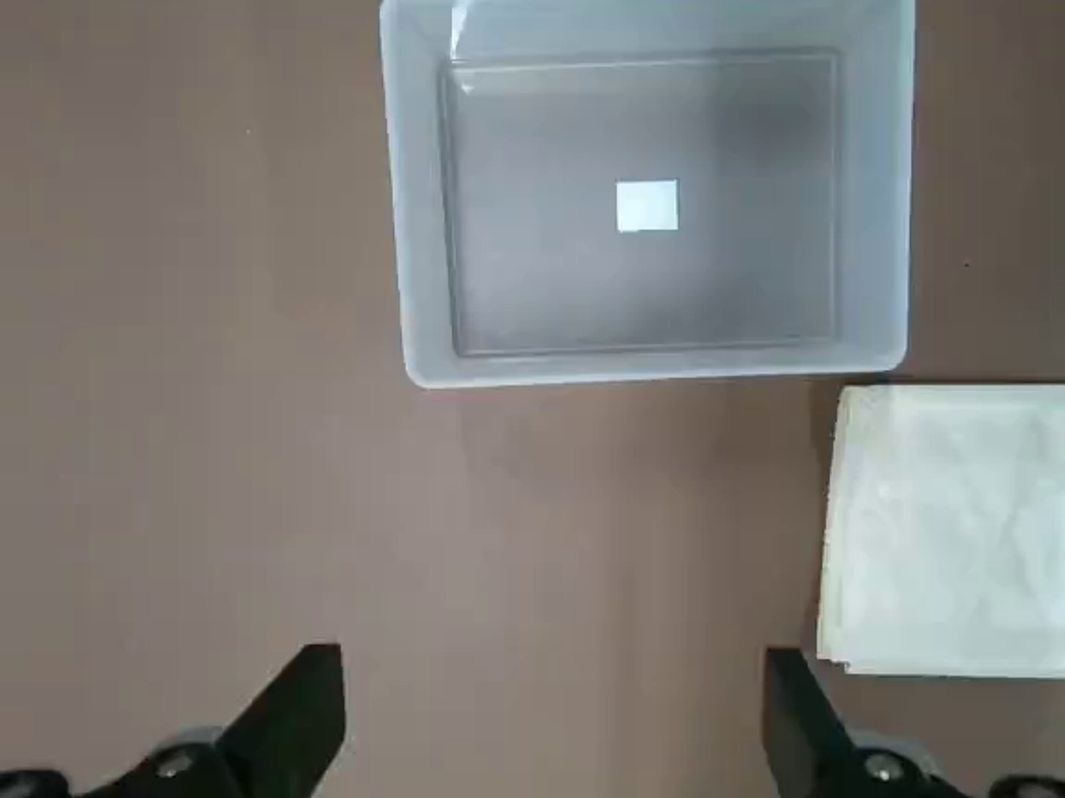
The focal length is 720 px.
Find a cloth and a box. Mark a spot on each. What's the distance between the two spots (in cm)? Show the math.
Cloth: pixel (1006, 521), depth ~ 57.5 cm
Box: pixel (652, 173), depth ~ 54.5 cm
Difference across the image ~ 39.4 cm
Depth difference = 57.5 - 54.5 = 3.0 cm
Total distance = sqrt(difference across the image**2 + depth difference**2) = sqrt(39.4**2 + 3.0**2) = 39.5 cm
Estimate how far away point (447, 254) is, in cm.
54.7
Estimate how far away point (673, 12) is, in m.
0.462
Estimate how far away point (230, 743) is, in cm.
10.8
